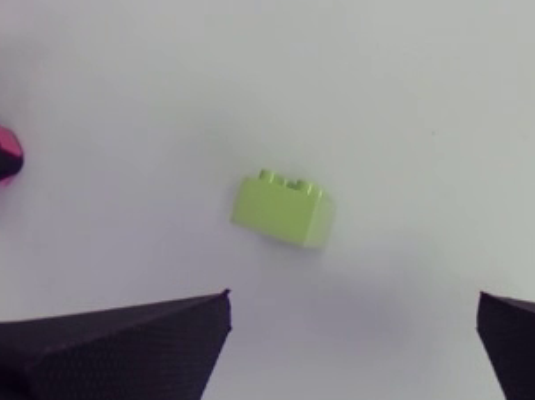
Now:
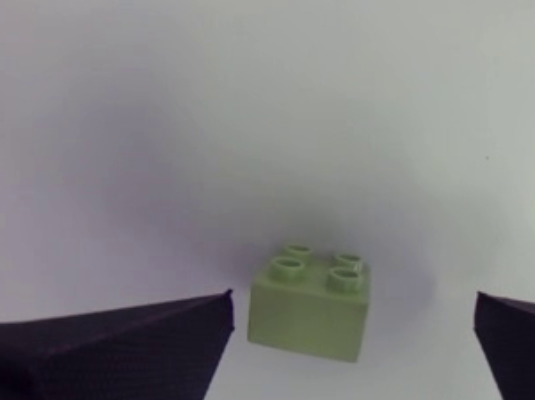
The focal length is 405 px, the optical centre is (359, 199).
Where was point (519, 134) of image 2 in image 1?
[463, 118]
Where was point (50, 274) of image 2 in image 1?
[96, 199]
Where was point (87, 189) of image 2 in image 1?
[147, 135]
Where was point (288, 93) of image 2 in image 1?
[301, 81]
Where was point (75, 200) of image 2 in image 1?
[135, 143]
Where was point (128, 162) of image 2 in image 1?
[182, 119]
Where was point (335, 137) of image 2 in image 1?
[328, 111]
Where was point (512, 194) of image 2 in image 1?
[456, 162]
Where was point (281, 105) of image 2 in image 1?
[295, 88]
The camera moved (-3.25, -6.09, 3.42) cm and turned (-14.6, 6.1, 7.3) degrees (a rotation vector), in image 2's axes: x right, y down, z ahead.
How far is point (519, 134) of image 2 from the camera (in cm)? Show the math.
Match in image 1: (463, 118)
Lens distortion: too large to triangulate
Depth by eye ≈ 12.6 cm
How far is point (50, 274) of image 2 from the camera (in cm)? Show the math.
Match in image 1: (96, 199)
Lens distortion: too large to triangulate
Depth by eye ≈ 14.1 cm
